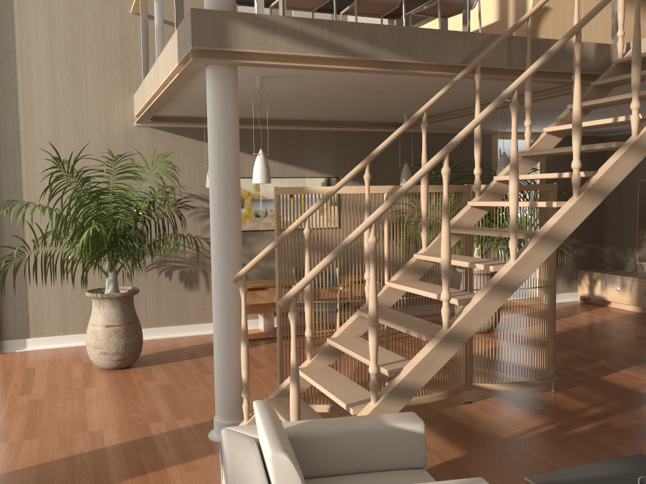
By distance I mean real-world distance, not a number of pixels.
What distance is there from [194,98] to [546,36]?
3268mm

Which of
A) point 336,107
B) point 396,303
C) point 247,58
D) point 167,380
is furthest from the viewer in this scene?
point 396,303

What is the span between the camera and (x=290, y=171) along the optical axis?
7765 millimetres

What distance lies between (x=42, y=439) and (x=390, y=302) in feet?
8.11

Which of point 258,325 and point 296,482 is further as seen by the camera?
point 258,325

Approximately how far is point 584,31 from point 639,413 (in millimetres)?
3560

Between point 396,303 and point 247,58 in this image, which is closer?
point 247,58

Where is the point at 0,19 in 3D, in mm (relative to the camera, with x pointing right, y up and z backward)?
(-3269, 2257, -6523)

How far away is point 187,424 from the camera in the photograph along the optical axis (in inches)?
178

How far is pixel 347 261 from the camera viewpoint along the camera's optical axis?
26.6 feet

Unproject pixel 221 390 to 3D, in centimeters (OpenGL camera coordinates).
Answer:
(-66, -96, -420)

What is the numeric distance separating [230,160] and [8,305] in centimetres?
394

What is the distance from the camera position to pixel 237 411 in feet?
13.8

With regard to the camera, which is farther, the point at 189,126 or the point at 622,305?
the point at 622,305

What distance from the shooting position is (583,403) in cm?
488

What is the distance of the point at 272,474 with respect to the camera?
7.12ft

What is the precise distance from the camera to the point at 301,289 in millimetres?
3064

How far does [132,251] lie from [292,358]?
345cm

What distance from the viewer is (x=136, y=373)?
19.1 ft

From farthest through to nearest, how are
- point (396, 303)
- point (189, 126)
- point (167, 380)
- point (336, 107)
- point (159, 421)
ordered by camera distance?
point (396, 303), point (189, 126), point (336, 107), point (167, 380), point (159, 421)

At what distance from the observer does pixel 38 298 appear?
22.4 feet

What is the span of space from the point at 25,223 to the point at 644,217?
7799 mm

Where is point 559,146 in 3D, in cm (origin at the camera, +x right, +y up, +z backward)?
(333, 135, -922)
